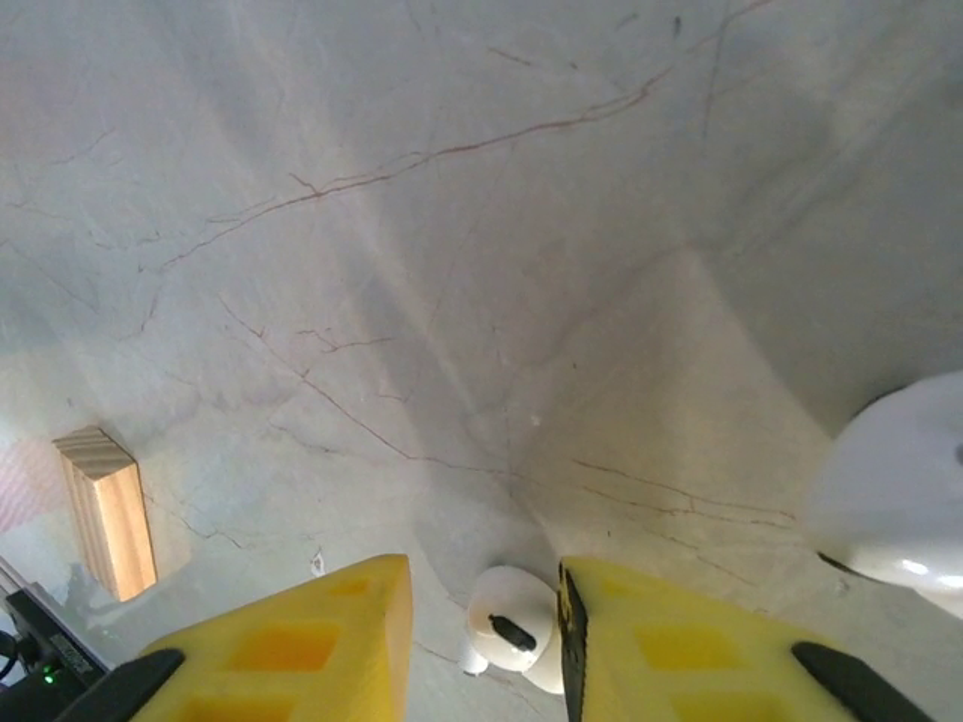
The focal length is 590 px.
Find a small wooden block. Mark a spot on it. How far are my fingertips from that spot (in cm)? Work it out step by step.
Where the fingertips would meet: pixel (483, 586), depth ≈ 9.3 cm
Small wooden block: pixel (101, 473), depth ≈ 19.1 cm
Ahead = object depth − fingertip depth = 19.1 − 9.3 = 9.8 cm
Right of the fingertips ≈ -12.3 cm
Down from the fingertips ≈ 0.1 cm
Distance = √(ahead² + right² + down²) = √(9.8² + (-12.3)² + 0.1²) = 15.7 cm
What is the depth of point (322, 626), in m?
0.070
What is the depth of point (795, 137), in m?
0.060
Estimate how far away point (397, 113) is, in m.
0.088
